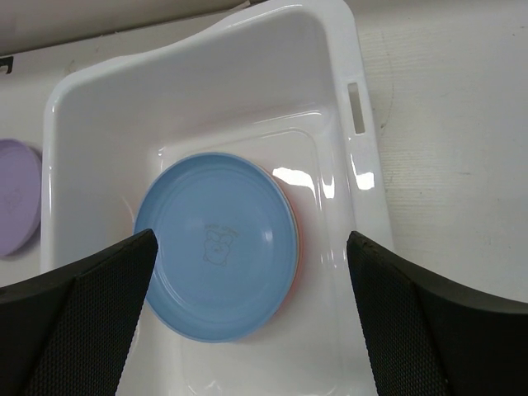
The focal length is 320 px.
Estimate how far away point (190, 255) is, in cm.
35.6
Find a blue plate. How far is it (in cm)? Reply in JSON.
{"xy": [219, 216], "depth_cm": 35.0}
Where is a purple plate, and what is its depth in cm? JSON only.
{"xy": [21, 165], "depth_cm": 54.8}
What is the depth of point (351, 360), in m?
0.34
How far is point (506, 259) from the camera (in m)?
0.30
